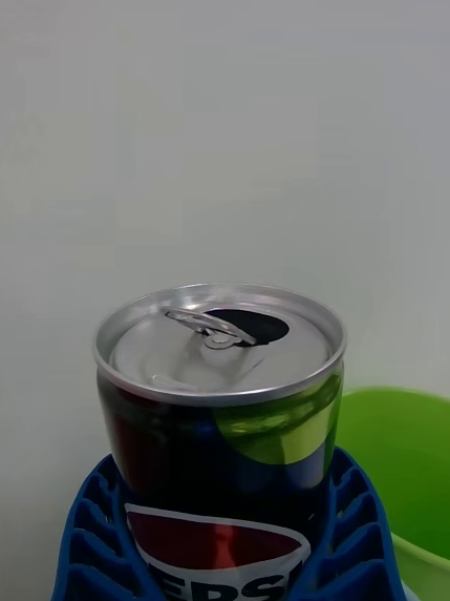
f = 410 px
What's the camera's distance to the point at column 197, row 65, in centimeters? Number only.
20.2

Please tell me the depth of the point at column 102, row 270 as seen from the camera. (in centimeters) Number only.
21.2

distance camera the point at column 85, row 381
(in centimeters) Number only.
22.6

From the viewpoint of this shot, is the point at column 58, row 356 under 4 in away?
no

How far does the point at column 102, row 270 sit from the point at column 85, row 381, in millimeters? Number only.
63

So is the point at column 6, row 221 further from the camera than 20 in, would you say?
no

